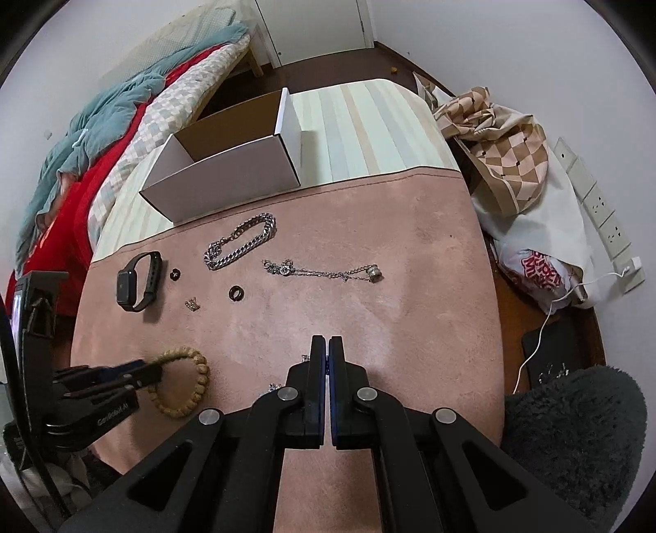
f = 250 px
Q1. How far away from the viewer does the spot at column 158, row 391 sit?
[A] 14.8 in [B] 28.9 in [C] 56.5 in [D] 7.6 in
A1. D

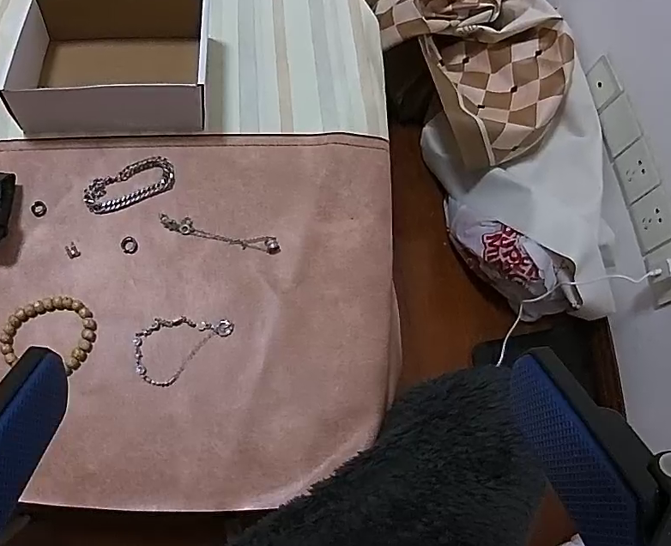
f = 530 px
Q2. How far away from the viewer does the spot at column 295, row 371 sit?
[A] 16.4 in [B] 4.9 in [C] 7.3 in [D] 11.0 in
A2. A

